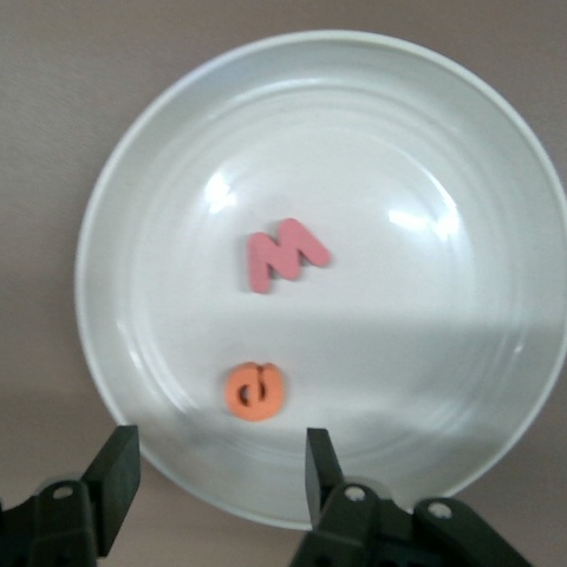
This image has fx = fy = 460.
the plate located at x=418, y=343 left/right of gripper: right
fingers to the plate forward along the gripper's axis (mm): 41
wrist image vertical delta from the tool axis to the plate (mm; positive means up): 29
